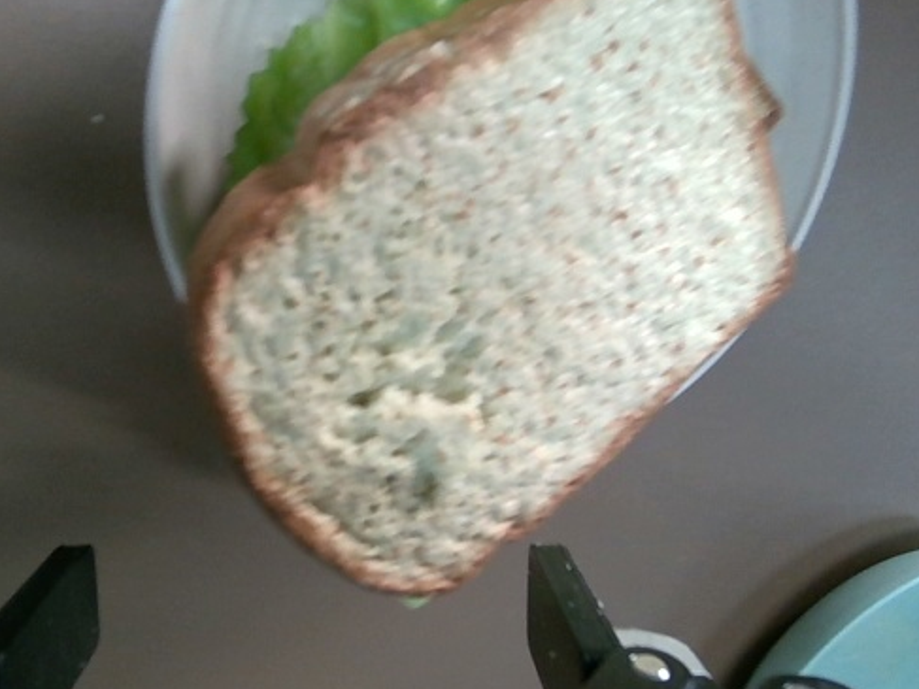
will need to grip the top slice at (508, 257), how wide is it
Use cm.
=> About 13.0 centimetres
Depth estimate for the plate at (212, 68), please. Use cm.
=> About 16.8 centimetres
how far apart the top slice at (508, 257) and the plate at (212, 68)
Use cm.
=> About 8.1 centimetres
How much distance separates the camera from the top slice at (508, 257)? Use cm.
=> About 14.3 centimetres
